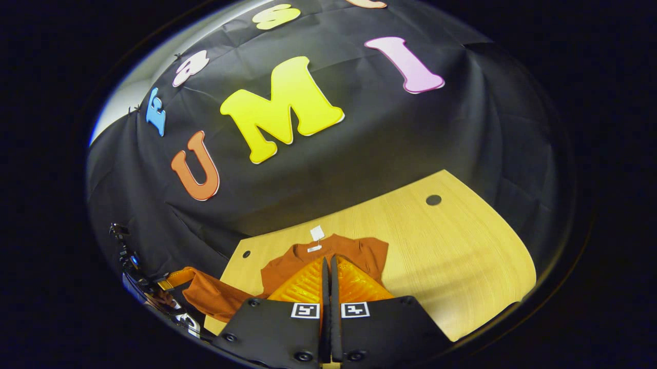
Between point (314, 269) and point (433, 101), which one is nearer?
point (314, 269)

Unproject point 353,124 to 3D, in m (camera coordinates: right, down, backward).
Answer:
(0.075, -0.226, -0.475)

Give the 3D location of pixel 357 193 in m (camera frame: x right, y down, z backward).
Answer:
(0.108, 0.021, -0.623)

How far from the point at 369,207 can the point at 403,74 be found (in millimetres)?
570

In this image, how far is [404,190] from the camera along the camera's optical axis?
60.2cm

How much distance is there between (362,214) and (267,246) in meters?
0.453

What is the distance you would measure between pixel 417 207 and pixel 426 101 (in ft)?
1.365

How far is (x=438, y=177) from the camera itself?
0.561 metres

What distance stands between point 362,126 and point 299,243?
53.3 centimetres

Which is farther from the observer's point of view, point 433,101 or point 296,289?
point 433,101

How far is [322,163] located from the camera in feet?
1.787

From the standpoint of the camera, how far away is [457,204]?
405mm

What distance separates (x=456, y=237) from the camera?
32.0 cm

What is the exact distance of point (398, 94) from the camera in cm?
41.5

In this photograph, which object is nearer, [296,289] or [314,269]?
[296,289]

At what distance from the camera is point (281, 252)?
1.977 ft

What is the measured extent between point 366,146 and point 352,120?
110 mm

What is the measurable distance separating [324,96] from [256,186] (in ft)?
1.446

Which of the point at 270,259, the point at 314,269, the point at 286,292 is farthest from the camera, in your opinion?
the point at 270,259

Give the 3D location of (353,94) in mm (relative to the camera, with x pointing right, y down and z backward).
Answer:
(74, -329, -429)

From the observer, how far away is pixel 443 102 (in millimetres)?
403

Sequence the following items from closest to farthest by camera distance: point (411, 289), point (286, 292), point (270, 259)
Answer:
1. point (286, 292)
2. point (411, 289)
3. point (270, 259)

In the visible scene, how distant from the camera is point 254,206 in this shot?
653mm
